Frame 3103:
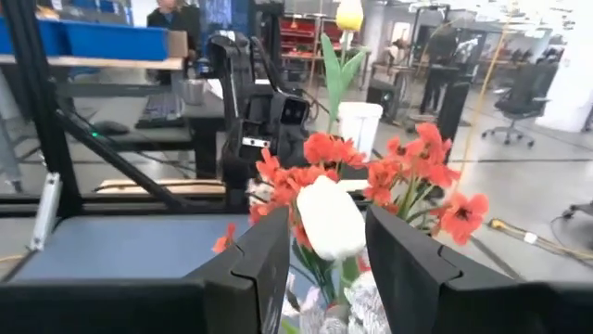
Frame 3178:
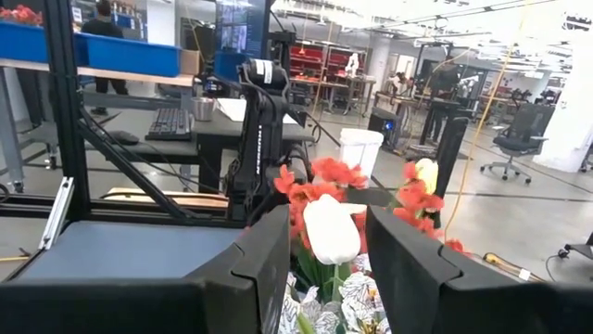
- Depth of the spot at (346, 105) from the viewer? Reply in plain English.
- 532 cm from the camera.
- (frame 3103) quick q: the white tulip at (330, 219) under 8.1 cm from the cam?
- no
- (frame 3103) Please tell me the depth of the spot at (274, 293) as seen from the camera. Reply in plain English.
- That's 8 cm.
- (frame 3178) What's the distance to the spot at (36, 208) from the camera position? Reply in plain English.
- Somewhere near 68 cm.
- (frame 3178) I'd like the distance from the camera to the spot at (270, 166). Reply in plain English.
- Roughly 54 cm.
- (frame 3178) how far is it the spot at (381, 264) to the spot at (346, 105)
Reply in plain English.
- Around 541 cm, point to point.
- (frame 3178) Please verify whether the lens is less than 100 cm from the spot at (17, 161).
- no
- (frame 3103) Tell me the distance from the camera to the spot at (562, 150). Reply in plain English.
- It's 419 cm away.
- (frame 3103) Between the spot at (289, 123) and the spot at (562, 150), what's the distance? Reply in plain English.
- My estimate is 526 cm.
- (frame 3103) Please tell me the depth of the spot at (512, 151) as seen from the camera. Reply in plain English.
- Roughly 401 cm.
